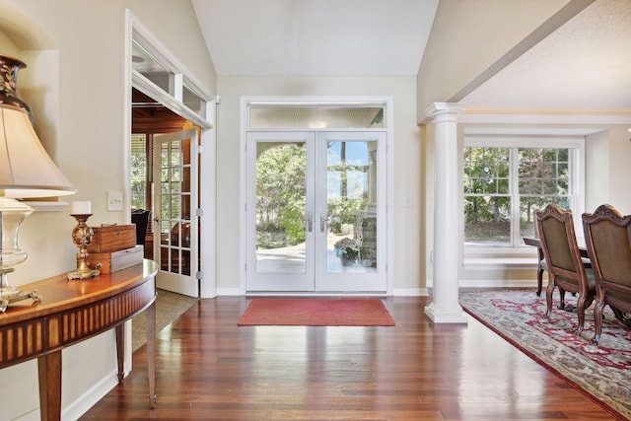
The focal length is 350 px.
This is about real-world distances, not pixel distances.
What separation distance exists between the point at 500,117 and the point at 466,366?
3856mm

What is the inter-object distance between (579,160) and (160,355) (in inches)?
244

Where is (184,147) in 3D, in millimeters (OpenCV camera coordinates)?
(-1636, -790, 4363)

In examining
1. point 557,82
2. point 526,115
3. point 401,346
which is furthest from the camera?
point 526,115

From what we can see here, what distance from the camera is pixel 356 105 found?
4.45 m

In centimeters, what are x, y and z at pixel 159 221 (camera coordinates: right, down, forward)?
(-205, 14, 457)

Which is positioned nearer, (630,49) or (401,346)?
(401,346)

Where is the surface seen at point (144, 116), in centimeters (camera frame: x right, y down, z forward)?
(-262, -143, 534)

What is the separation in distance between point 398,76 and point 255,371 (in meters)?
3.70

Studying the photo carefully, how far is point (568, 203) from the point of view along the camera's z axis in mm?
5445

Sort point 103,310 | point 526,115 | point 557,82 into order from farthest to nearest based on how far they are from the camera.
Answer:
point 526,115 → point 557,82 → point 103,310

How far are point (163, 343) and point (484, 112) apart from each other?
4.94 meters

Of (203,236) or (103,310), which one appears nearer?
(103,310)

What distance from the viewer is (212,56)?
4.12m

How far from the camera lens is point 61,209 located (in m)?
1.81

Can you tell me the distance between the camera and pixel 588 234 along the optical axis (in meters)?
2.89

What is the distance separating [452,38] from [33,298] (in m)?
3.61

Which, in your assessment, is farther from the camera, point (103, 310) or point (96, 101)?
point (96, 101)

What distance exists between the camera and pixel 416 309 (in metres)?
3.87

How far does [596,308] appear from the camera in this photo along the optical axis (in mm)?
2904

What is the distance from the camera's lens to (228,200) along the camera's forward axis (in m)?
4.40

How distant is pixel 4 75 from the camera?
1337mm

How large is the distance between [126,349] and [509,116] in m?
5.36
